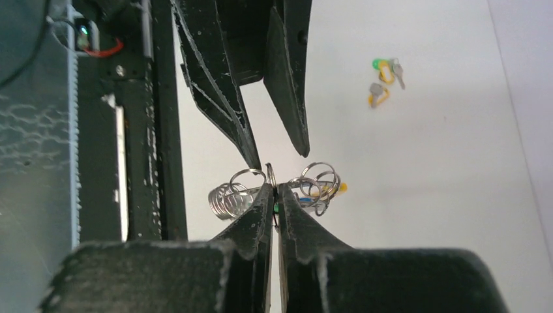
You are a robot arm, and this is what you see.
- I'd like the distance from the camera to the point at (x=505, y=195).
- Around 57.1 centimeters
- Compute the depth of the point at (x=366, y=105) in camera coordinates.
- Around 54.8 centimeters
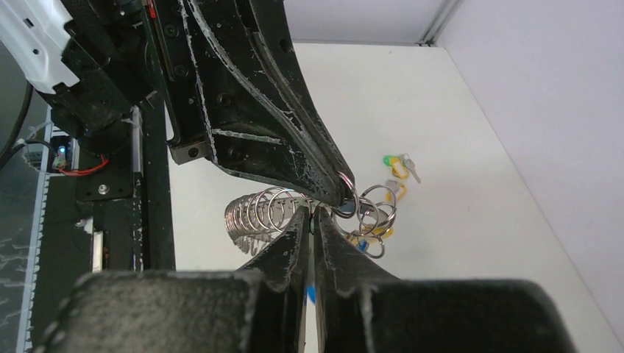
- I'd like the distance from the camera to the point at (x=328, y=246).
- Around 9.7 centimeters
- Compute the depth of the point at (x=357, y=69) in camera coordinates.
- Around 72.0 centimeters
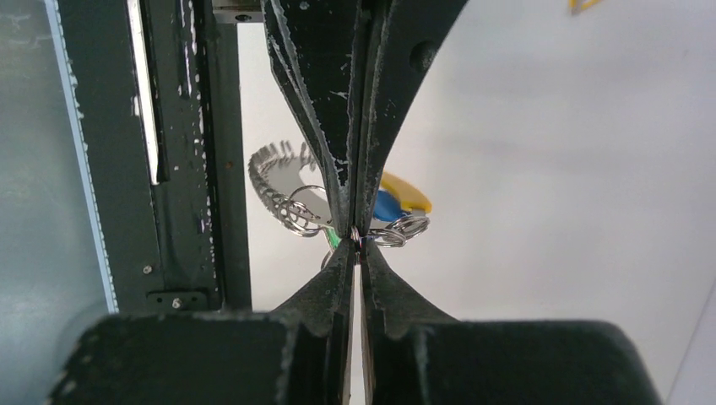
- I'd like the distance from the camera to the point at (x=152, y=72).
- Around 36.7 centimeters
- Compute the depth of the point at (x=162, y=137) in camera coordinates.
- Around 38.7 centimeters
